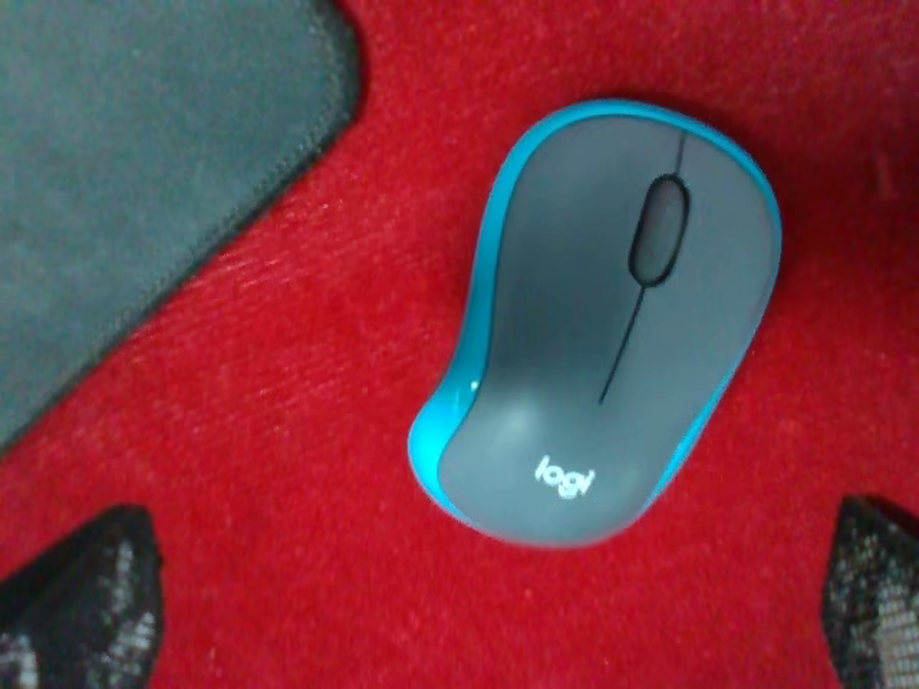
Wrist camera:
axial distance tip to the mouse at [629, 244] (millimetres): 55
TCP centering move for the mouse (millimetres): 30 to the right; 29 up
